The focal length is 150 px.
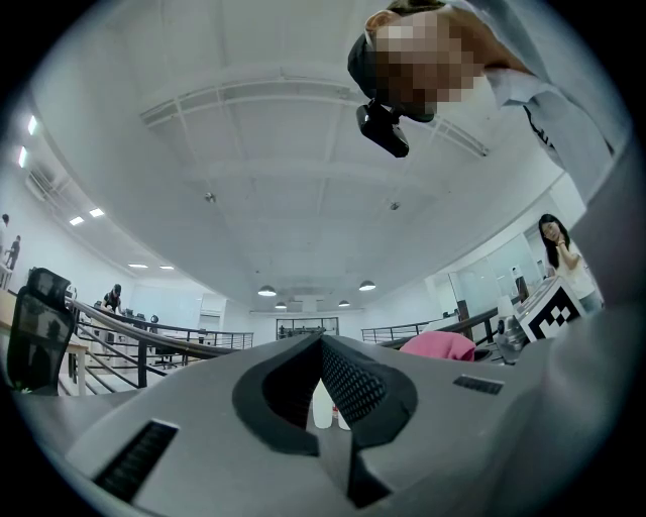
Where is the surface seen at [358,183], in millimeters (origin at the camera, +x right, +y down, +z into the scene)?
(670, -1416, 2685)

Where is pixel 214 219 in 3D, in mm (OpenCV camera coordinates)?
(-2607, -921, 3157)

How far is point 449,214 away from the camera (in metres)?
2.79

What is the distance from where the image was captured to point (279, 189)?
2.71 meters

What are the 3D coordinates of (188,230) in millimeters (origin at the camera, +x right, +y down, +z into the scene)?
(-2712, -548, 2458)

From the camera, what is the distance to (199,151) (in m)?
1.75

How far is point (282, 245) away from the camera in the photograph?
430.7 cm

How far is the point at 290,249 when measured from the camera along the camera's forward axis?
14.818 feet

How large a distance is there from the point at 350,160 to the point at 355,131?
1.594ft

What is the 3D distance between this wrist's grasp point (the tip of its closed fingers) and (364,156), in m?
2.78

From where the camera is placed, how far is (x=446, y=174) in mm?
2326

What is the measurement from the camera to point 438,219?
312.5 centimetres

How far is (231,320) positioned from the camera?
191.50 inches

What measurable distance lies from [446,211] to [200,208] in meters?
5.44

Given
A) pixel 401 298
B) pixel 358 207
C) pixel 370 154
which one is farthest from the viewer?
pixel 401 298

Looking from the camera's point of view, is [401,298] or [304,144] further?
[401,298]

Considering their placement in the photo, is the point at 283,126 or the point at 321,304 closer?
the point at 283,126

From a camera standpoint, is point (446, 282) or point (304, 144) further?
point (446, 282)

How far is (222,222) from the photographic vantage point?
3.29 metres

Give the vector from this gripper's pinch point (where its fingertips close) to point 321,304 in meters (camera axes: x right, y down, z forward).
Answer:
(-0.094, 2.057, 6.641)

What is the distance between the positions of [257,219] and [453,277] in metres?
6.14

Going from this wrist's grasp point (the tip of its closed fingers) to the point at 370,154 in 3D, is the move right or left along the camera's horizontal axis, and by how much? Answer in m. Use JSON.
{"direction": "right", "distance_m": 0.768}

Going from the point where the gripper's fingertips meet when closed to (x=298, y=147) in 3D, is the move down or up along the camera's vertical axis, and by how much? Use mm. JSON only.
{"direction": "up", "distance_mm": 1744}

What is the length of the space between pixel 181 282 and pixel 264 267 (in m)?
3.23

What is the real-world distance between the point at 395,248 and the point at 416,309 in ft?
6.87

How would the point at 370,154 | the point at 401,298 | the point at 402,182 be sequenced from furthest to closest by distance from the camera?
the point at 401,298
the point at 402,182
the point at 370,154

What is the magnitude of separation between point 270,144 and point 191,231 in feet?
7.61
